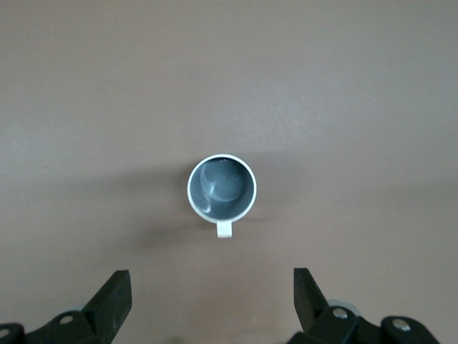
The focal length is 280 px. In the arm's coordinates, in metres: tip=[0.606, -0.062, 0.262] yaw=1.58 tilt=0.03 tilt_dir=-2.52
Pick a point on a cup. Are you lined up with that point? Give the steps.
Cup: at (222, 183)
Spot straight below the gripper: (225, 198)
Gap right in the image ≈ -0.005 m
Gap up in the image ≈ 0.023 m
Image right, in the arm's axes = (cos(yaw), sin(yaw)) = (cos(1.58), sin(1.58)) = (-0.009, 1.000)
Image up, in the arm's axes = (-sin(yaw), cos(yaw)) = (-1.000, -0.009)
Move = gap right × image right + gap up × image up = -0.005 × (-0.009, 1.000) + 0.023 × (-1.000, -0.009) = (-0.023, -0.005) m
Target = tip + move = (0.606, -0.062) + (-0.023, -0.005) = (0.583, -0.067) m
Distance to move = √((-0.023)² + (-0.005)²) = 0.024 m
Lined up (within 0.02 m)? 0.024 ≥ 0.02, so no
